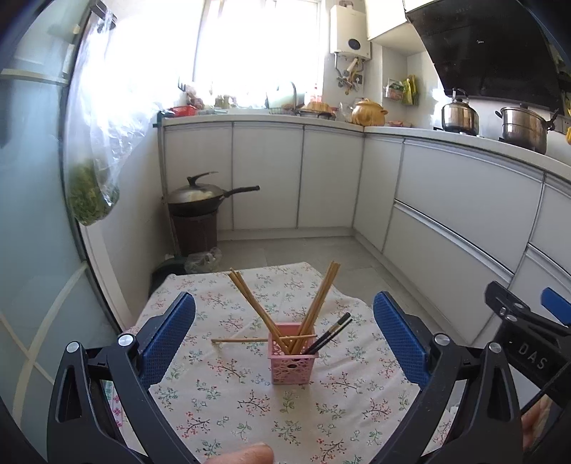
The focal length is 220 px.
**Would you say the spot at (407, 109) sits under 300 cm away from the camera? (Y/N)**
Y.

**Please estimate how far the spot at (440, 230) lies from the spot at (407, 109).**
~128.1 cm

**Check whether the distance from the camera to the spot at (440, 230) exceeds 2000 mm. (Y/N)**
N.

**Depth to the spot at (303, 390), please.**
32.7 cm or so.

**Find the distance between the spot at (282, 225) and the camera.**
Somewhere near 143.3 cm.

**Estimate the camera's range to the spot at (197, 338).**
It's roughly 41.5 cm from the lens.

